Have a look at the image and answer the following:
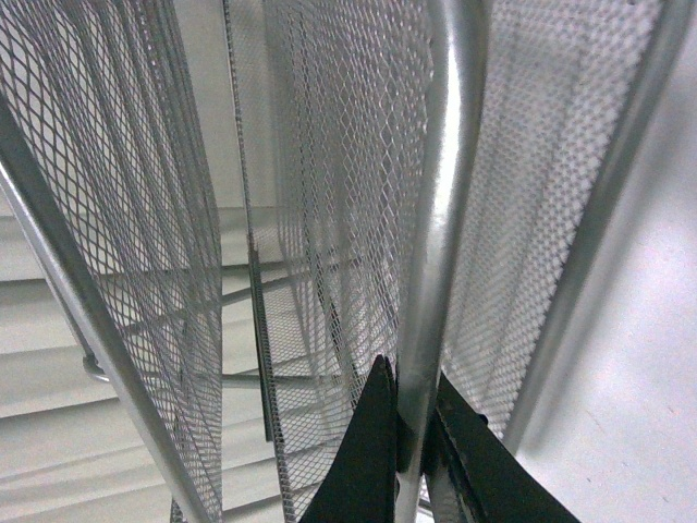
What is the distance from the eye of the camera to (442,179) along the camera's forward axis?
69mm

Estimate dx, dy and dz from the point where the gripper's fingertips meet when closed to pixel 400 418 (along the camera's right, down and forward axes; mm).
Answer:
(2, 6, -20)

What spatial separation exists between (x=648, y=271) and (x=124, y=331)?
159 millimetres

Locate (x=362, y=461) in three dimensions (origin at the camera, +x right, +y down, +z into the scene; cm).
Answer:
(0.2, 3.1, 6.8)

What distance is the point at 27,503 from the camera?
1.864 ft

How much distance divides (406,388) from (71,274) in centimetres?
7.3

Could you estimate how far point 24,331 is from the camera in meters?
0.433

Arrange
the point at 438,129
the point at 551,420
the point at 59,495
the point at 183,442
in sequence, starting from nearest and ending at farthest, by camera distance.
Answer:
the point at 438,129 → the point at 183,442 → the point at 551,420 → the point at 59,495

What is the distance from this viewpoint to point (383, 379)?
0.276 ft

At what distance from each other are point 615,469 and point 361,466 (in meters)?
0.150

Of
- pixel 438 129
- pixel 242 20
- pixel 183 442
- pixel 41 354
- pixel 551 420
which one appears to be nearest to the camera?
pixel 438 129

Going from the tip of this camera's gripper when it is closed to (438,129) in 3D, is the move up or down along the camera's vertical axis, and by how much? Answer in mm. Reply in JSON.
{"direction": "up", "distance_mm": 44}

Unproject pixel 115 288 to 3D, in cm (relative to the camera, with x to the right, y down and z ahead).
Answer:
(-6.0, 0.6, 11.2)

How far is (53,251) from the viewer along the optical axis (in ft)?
0.286

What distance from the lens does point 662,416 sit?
144 millimetres

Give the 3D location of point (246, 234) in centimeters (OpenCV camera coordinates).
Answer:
(-10.2, -3.2, 43.4)

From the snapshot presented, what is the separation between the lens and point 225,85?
366 millimetres

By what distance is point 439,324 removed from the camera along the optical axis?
0.259ft

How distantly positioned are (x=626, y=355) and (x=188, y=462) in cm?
15.5

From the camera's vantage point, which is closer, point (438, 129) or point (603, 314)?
point (438, 129)

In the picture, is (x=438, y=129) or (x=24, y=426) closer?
(x=438, y=129)

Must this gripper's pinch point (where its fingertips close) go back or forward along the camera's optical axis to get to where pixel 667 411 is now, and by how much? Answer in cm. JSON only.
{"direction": "forward", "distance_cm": 4.2}

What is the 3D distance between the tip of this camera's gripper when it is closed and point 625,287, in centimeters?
10.3

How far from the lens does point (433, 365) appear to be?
7.7 cm

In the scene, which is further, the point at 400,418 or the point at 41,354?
the point at 41,354

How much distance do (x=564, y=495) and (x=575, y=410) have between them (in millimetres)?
46

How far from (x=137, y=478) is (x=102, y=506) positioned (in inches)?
2.84
